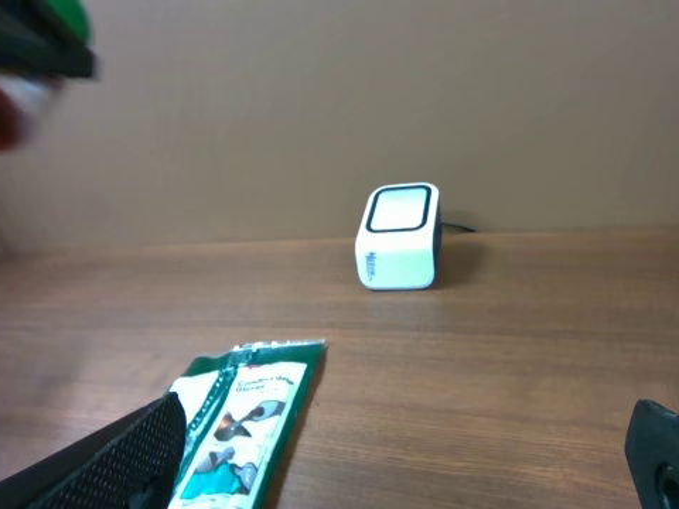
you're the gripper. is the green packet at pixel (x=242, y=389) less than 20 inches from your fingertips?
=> Yep.
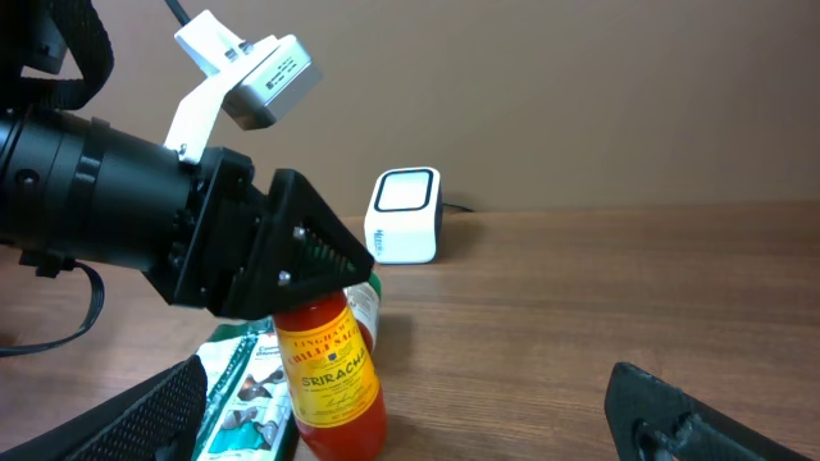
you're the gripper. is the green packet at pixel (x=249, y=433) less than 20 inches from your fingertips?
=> Yep.
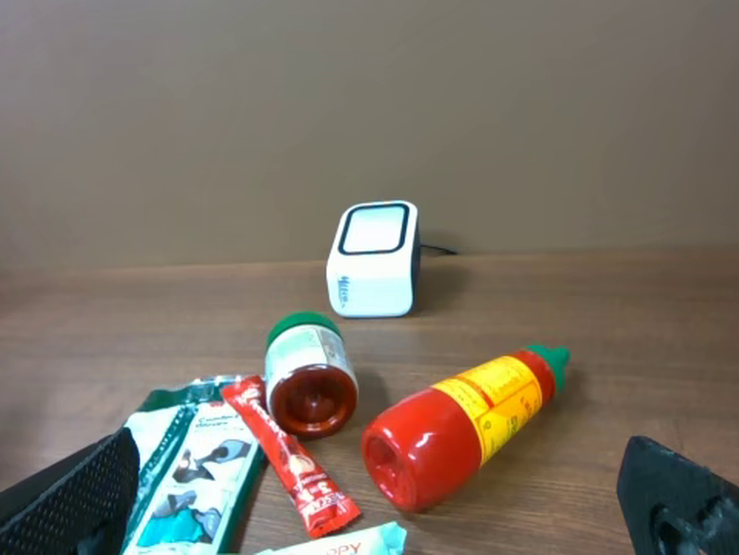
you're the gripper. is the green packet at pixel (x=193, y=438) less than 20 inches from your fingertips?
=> Yep.
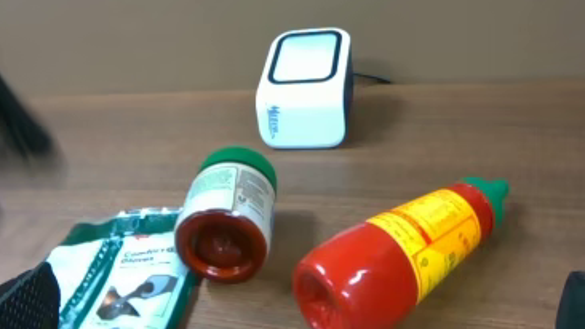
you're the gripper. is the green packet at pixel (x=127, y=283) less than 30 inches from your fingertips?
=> Yep.
